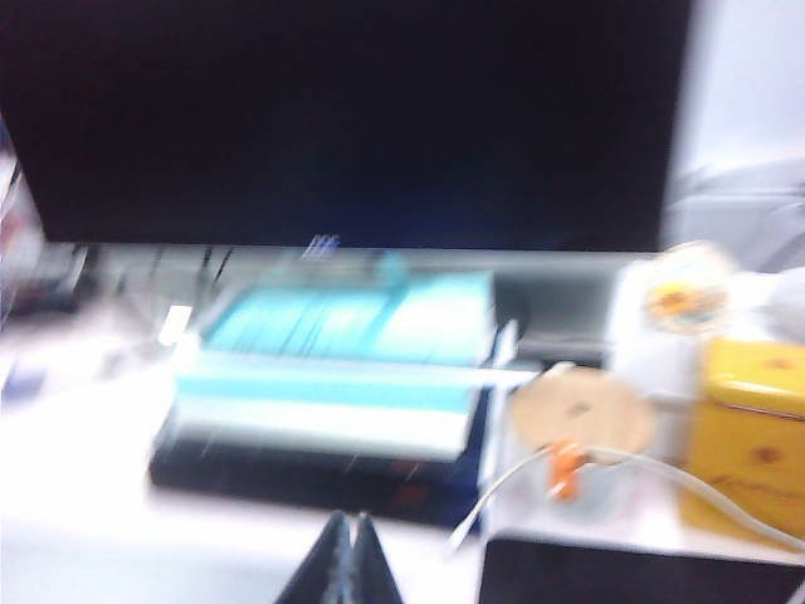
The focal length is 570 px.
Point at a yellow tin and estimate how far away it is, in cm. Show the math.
Position in the image: (747, 434)
Opposite edges: (745, 341), (745, 508)
Apparent size = 508 - 341 = 167 px
Physical size ≈ 11.6 cm
Depth = focal length · physical size / apparent size = 570 · 11.6 / 167 = 39.6 cm
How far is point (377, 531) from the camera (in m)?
0.450
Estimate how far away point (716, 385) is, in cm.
36.9
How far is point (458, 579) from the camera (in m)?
0.408
